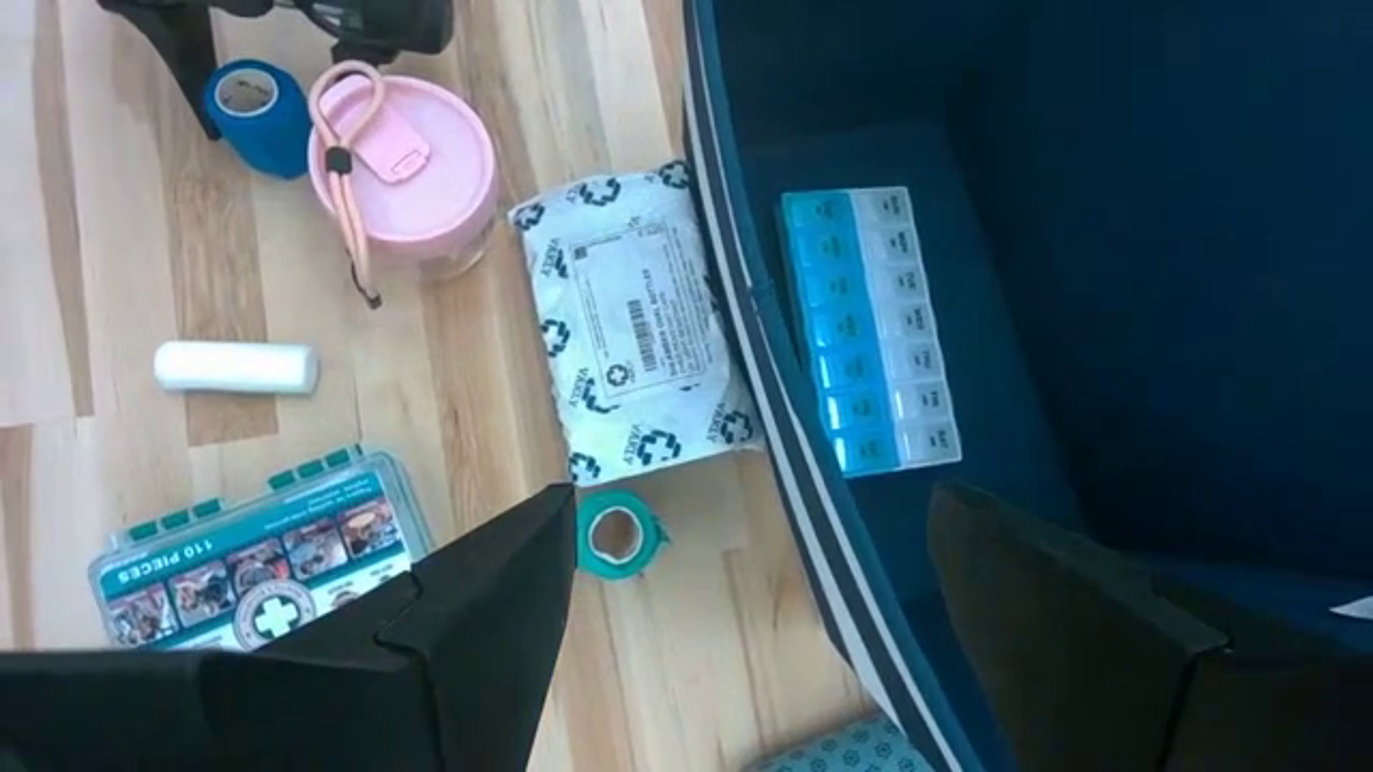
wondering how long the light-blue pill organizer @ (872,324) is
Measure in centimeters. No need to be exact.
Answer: About 19 cm, I think.
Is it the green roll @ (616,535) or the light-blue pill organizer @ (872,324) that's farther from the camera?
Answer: The light-blue pill organizer, I'd say.
